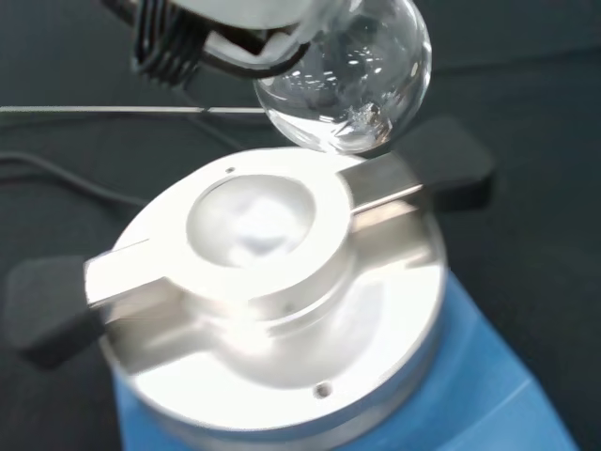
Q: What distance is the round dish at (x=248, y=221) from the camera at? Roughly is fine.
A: about 23 centimeters
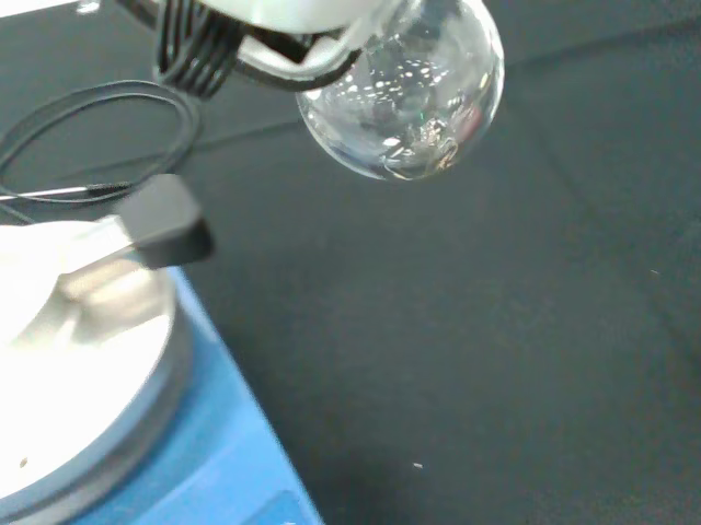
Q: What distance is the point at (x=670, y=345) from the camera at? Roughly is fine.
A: about 34 centimeters
